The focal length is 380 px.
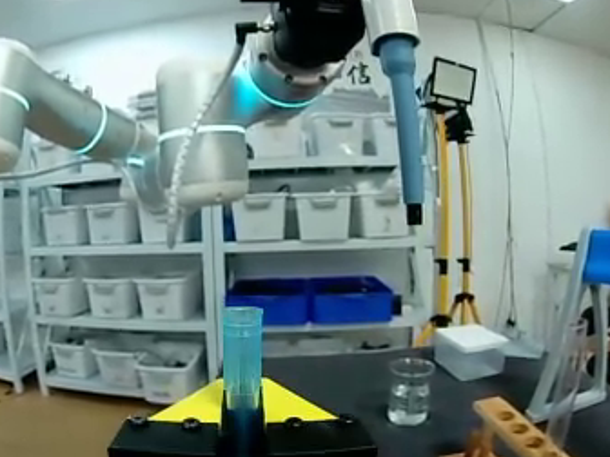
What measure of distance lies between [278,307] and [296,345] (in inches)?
17.44

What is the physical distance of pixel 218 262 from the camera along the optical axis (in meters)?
1.912

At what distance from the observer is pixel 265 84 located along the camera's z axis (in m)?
0.394

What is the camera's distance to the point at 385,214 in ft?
6.216

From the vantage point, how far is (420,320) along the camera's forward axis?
6.442ft

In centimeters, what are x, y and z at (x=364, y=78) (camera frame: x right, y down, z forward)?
(43.1, -102.8, 249.3)

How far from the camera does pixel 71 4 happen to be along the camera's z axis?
1.969 m

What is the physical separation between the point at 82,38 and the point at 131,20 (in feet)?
1.477

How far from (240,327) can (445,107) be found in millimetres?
1958

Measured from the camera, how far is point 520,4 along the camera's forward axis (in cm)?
222.2

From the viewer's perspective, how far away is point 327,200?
184.8 cm

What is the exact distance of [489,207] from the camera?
253.0 cm

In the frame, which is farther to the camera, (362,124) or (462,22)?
(462,22)

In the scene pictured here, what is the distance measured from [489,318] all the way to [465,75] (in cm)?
169.1

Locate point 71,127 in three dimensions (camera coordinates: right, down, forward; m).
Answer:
(-0.359, -0.164, 0.506)

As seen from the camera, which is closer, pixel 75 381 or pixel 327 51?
pixel 327 51

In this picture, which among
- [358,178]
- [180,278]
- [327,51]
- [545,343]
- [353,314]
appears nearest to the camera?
[327,51]

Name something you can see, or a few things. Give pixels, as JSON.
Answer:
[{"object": "glass beaker", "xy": [411, 388]}]
